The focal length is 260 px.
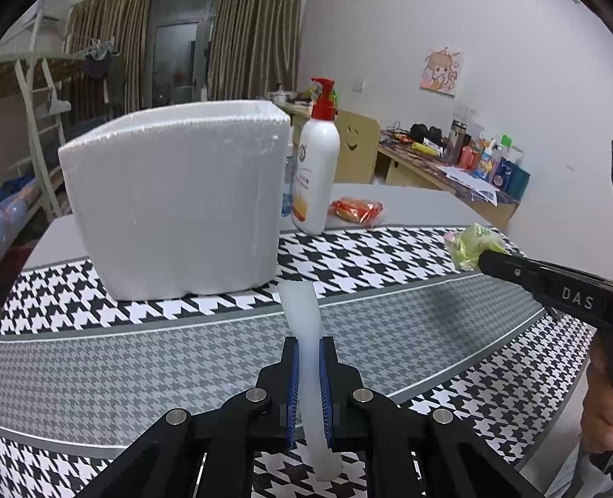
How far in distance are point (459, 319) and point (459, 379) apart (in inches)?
3.26

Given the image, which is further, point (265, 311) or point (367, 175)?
point (367, 175)

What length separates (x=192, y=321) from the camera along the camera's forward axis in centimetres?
21.3

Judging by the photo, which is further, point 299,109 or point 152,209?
point 299,109

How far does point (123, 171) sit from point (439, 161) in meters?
1.142

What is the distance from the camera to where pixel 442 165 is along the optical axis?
923 millimetres

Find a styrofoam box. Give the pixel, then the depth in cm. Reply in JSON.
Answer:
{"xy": [175, 203], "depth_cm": 17.3}

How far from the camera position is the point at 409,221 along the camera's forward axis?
1.406ft

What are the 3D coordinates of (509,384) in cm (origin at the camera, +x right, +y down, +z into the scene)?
(21.7, 13.5, 18.4)

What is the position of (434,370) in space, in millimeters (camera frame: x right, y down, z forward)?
(118, 109, 200)

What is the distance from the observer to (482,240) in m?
0.172

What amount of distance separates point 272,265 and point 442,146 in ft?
4.246

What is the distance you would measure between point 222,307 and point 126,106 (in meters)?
3.737

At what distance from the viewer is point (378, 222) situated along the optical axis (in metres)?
0.403

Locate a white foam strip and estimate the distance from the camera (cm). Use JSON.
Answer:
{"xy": [306, 321], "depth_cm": 12.4}

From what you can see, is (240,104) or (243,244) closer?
(243,244)

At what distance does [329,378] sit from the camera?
82 millimetres

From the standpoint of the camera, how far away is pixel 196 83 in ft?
9.306

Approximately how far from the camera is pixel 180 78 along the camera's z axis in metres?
2.708
